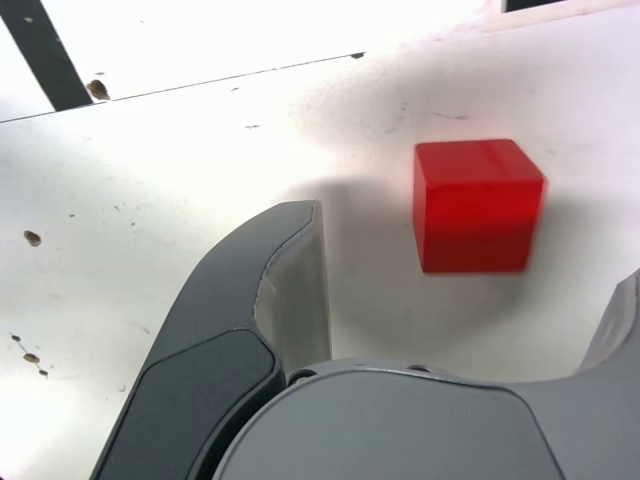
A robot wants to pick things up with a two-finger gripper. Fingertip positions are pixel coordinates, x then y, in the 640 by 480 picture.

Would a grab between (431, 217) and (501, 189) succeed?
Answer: No

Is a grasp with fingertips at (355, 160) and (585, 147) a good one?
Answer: Yes

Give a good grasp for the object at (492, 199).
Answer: [[384, 237], [559, 164]]

